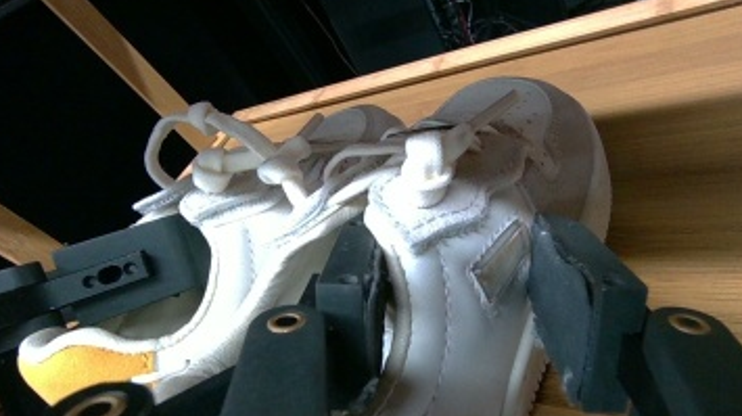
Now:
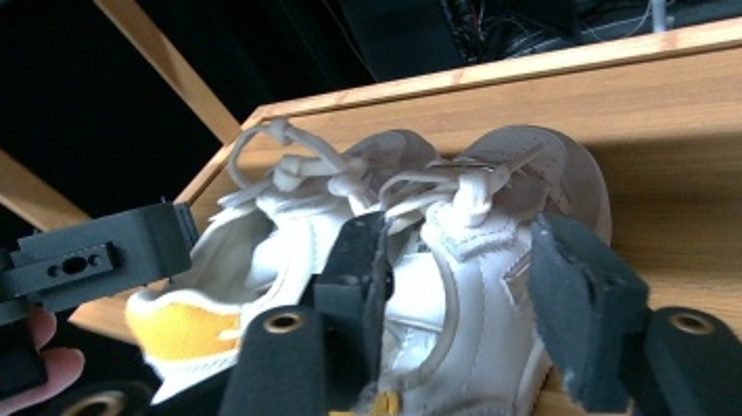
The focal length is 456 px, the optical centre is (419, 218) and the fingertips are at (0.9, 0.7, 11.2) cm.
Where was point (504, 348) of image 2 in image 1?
[478, 361]
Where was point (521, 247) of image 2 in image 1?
[495, 227]
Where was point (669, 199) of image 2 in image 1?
[677, 172]
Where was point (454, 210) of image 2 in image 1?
[403, 184]
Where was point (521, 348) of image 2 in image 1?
[501, 356]
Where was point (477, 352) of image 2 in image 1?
[440, 371]
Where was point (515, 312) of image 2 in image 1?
[488, 312]
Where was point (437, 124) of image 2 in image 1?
[417, 113]
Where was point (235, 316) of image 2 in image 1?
[149, 354]
